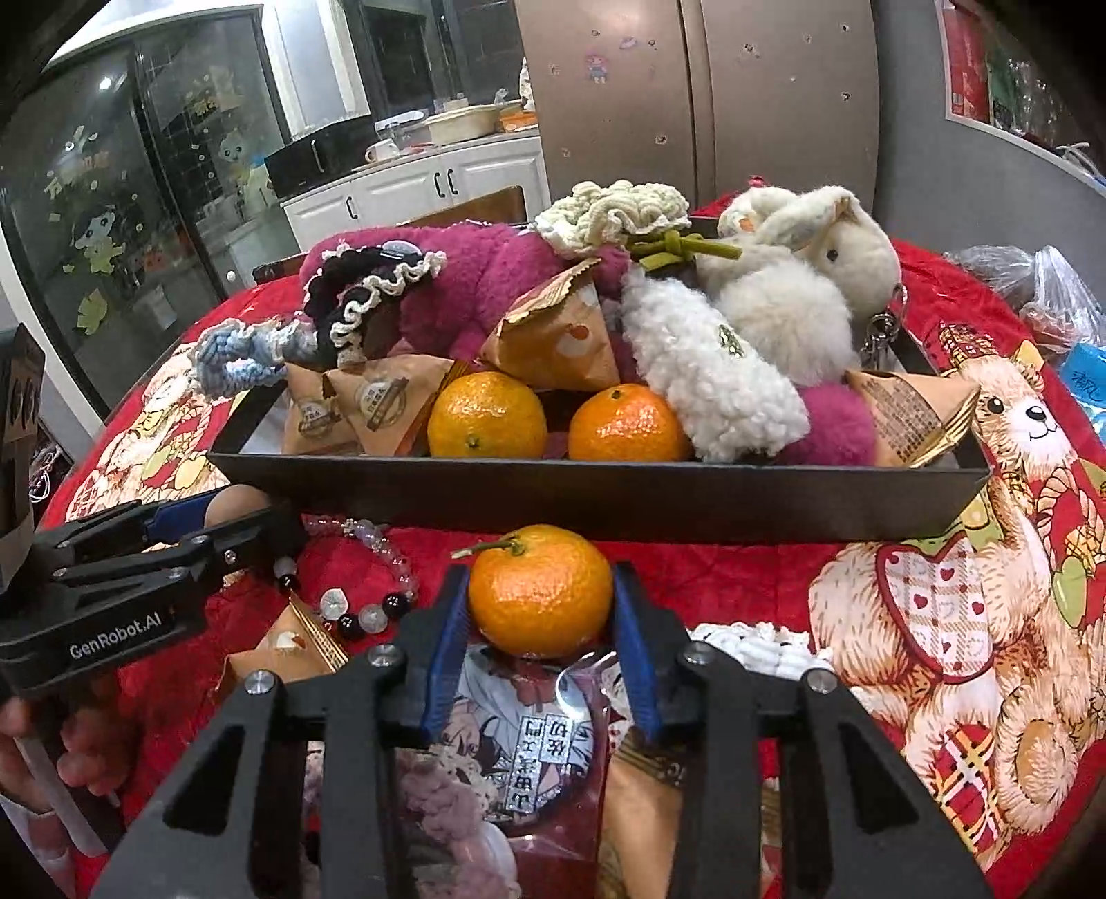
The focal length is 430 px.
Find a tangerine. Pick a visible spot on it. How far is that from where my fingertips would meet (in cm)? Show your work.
Where the fingertips would meet: pixel (545, 579), depth: about 12.9 cm
Tangerine: pixel (539, 585), depth: about 9.9 cm
Ahead = object depth - fingertip depth = 9.9 - 12.9 = -3.0 cm
Right of the fingertips: about -0.2 cm
Down from the fingertips: about -0.7 cm
Total distance = sqrt(ahead^2 + right^2 + down^2) = sqrt((-3.0)^2 + (-0.2)^2 + (-0.7)^2) = 3.1 cm
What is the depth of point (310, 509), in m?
0.16
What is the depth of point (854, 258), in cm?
12.9
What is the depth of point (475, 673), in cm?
11.0
